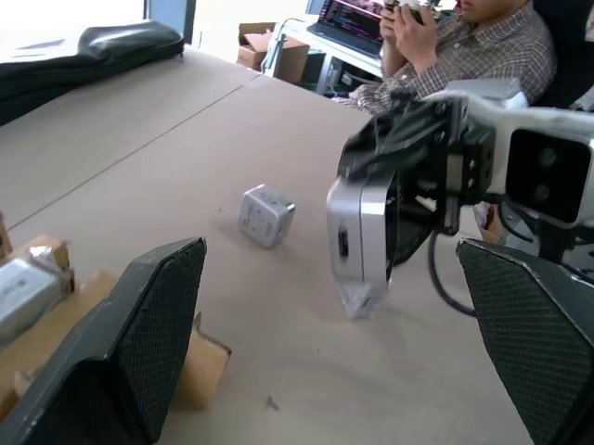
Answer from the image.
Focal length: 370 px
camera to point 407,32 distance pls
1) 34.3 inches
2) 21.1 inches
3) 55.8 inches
1)
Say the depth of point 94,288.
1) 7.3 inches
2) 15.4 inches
1)
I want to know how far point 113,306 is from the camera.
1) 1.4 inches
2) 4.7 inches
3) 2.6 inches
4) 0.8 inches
3)
